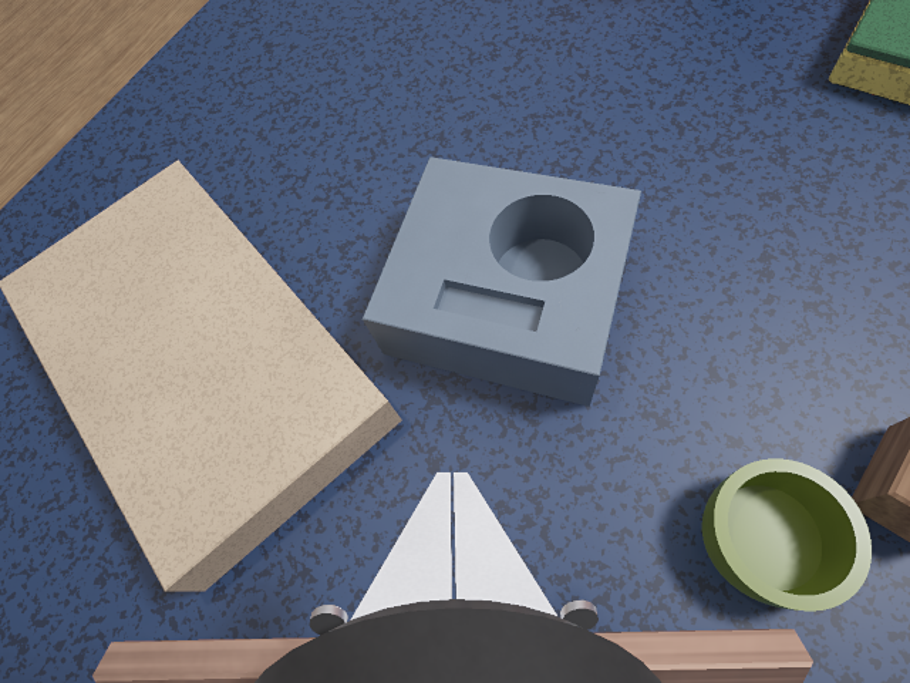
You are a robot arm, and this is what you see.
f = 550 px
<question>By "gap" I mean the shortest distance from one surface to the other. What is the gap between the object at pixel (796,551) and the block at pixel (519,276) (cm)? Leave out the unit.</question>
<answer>6</answer>
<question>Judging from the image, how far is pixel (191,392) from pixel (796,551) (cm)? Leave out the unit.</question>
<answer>26</answer>
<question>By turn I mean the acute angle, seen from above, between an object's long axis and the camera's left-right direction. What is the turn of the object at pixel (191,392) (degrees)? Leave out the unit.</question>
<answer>49</answer>
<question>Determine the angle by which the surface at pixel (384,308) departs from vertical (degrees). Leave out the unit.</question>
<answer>90</answer>
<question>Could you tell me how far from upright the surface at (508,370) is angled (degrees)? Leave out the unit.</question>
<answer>0</answer>
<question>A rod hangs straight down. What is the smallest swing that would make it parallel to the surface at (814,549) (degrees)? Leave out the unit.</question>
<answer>88</answer>
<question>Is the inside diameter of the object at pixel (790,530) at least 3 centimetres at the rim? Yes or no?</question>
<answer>Yes</answer>
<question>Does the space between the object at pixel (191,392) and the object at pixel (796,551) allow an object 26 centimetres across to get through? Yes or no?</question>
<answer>No</answer>
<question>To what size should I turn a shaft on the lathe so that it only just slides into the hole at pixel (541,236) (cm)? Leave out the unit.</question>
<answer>5</answer>
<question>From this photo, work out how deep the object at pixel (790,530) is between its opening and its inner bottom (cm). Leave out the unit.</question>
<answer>2</answer>
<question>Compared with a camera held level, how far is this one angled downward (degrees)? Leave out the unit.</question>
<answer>64</answer>
